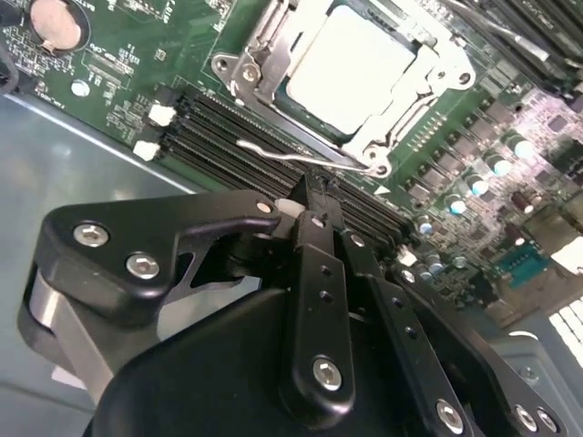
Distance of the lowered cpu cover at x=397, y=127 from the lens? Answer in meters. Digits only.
0.171
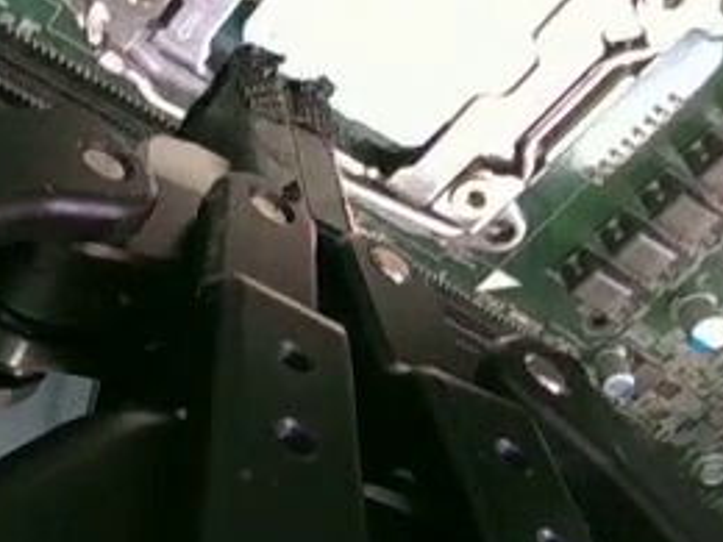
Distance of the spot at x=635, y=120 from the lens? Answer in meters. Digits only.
0.200
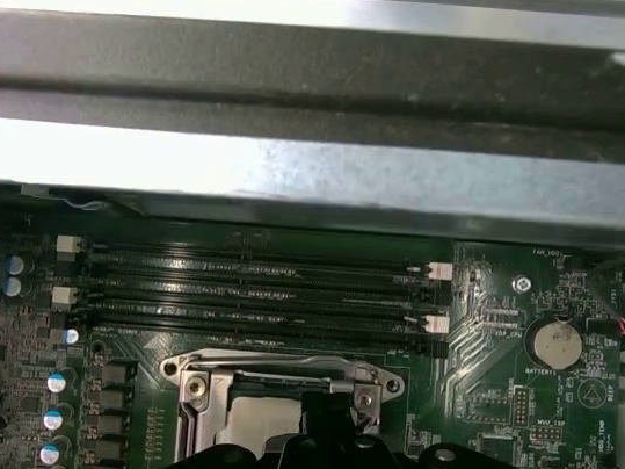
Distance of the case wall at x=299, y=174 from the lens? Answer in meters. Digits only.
0.048
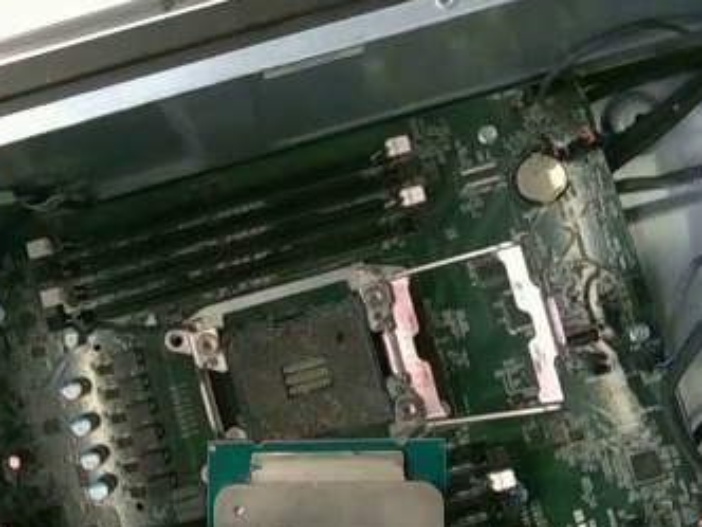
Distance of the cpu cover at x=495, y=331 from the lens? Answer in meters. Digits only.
0.348
